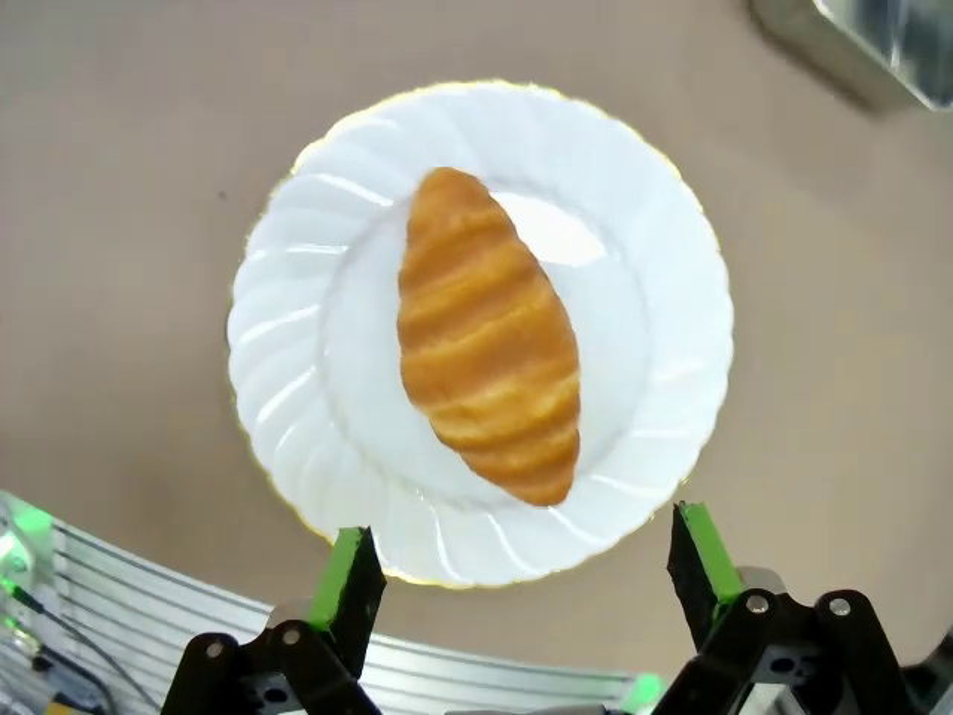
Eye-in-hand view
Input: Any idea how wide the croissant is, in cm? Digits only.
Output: 6.5
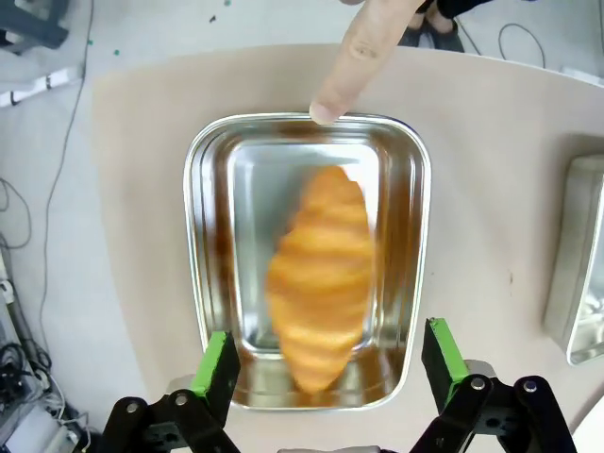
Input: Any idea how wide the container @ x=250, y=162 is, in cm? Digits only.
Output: 12.8
